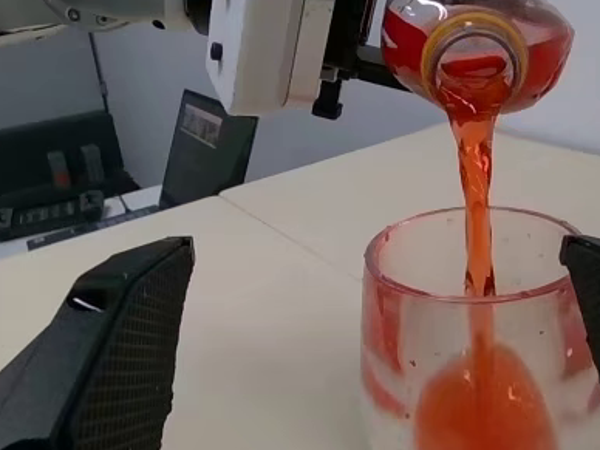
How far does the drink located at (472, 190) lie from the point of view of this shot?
19.7 cm
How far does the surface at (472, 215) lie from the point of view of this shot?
19.6 cm
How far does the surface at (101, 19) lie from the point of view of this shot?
25.9 cm
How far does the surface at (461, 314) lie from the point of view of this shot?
17.1 cm
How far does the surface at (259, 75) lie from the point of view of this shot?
18.8 cm
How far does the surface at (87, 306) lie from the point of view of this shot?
7.5 cm
